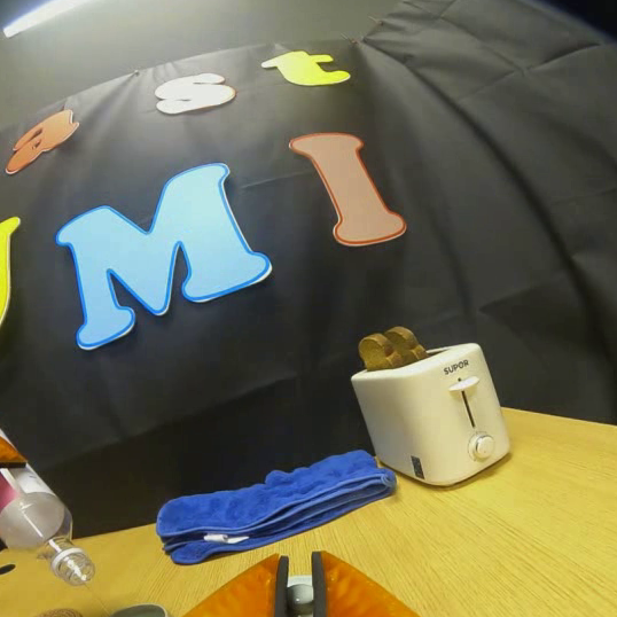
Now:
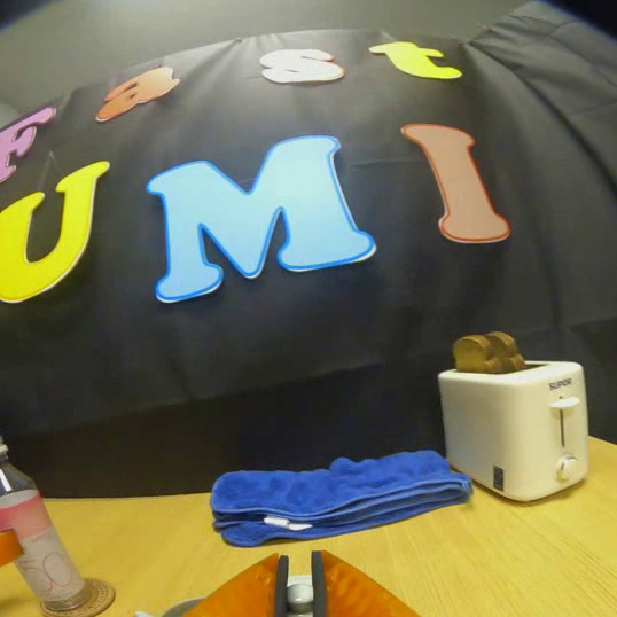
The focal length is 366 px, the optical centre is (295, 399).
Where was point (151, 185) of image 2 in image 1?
[60, 236]
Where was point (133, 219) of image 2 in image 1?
[48, 271]
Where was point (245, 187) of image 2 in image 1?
[145, 227]
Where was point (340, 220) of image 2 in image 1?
[235, 246]
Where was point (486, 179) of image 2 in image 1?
[377, 179]
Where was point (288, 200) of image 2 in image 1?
[185, 233]
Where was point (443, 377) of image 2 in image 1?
[355, 379]
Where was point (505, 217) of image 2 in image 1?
[399, 213]
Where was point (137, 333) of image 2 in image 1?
[66, 381]
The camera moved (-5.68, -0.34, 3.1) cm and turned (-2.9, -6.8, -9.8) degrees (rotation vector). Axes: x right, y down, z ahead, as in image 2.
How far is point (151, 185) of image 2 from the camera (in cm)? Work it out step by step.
Same point in image 1: (60, 236)
Lens distortion: too large to triangulate
Depth by eye ≈ 56.9 cm
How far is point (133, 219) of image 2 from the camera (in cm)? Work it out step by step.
Same point in image 1: (48, 271)
Lens distortion: too large to triangulate
Depth by eye ≈ 57.2 cm
